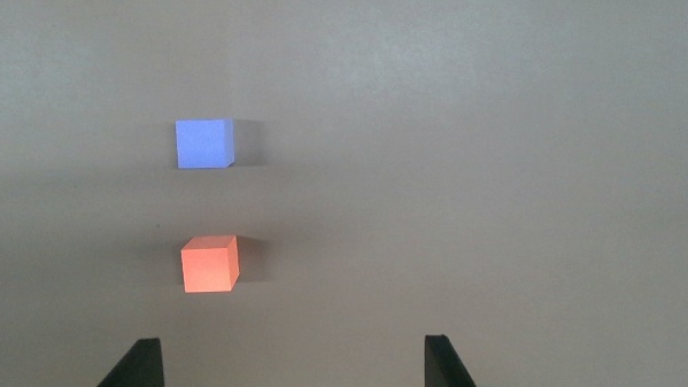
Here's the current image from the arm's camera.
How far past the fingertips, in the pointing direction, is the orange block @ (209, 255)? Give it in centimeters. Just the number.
41.3
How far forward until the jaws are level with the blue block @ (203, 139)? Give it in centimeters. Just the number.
40.3
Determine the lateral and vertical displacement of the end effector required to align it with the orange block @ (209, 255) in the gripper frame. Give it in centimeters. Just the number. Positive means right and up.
[-13.4, -8.5]
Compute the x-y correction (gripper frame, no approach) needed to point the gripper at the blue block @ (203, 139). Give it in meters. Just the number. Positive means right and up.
[-0.135, 0.067]
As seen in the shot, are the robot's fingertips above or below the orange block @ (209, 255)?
below
